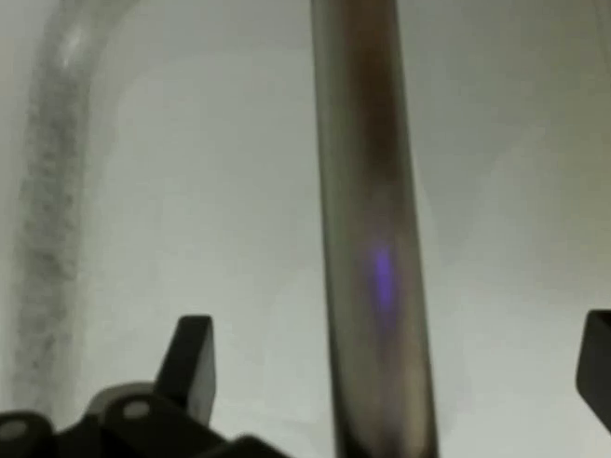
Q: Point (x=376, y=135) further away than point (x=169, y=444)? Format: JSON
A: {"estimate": true}
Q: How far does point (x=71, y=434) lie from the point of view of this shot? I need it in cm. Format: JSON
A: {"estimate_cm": 11.1}
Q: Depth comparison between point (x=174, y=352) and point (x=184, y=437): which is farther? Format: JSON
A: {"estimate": "point (x=174, y=352)"}
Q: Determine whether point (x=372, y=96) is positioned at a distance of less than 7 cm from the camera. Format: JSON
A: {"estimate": false}
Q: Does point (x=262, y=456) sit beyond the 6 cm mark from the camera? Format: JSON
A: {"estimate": true}
